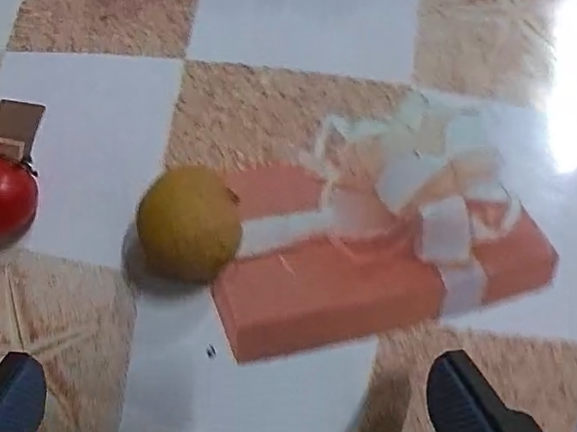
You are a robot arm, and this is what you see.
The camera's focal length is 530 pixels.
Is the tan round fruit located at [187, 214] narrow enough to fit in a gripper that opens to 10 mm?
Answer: No.
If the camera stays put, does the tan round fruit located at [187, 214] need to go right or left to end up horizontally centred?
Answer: Right.
